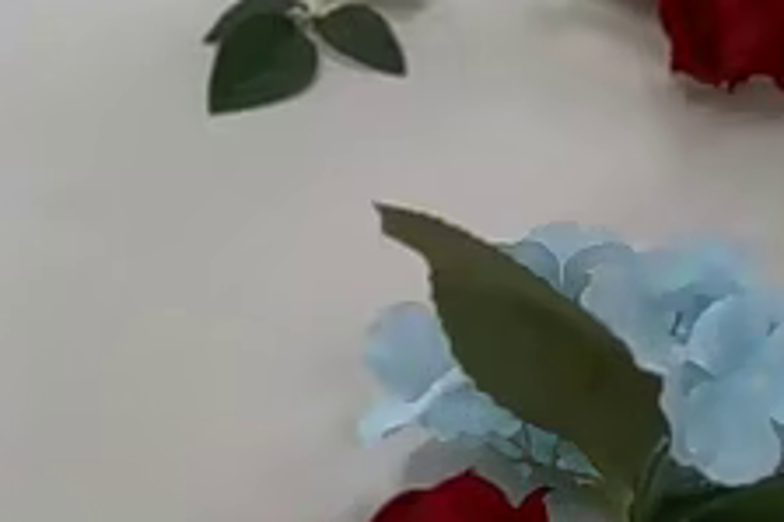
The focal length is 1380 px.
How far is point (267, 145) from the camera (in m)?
0.606
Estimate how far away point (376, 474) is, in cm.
47.3
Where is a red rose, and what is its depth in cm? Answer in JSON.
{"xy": [733, 8], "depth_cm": 64.9}
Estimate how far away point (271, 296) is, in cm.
53.2
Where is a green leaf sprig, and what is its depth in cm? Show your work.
Pixel: (264, 47)
Edges: (211, 31), (390, 31)
Apparent size = 390 - 211 = 179 px
True size ≈ 8.6 cm
Depth = focal length · true size / apparent size = 1380 · 8.6 / 179 = 66.3 cm
